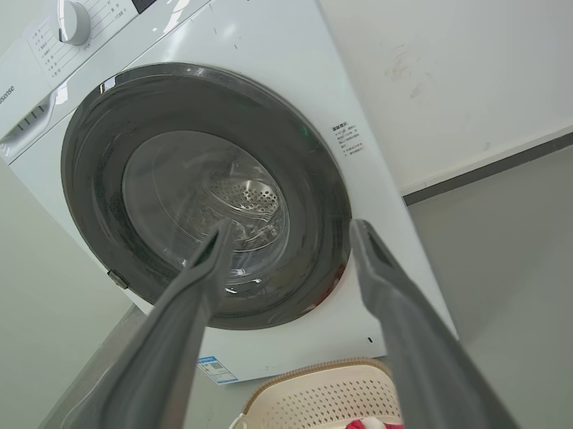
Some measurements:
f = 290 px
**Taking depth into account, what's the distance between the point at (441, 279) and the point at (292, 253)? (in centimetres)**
46.7 centimetres.

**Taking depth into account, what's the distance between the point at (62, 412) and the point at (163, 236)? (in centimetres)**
96.1 centimetres.

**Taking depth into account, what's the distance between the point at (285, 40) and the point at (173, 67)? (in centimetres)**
14.1 centimetres.

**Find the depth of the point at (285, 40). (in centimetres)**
35.9 centimetres.

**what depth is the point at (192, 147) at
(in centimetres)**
49.2 centimetres.

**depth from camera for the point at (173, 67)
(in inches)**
14.3 inches.

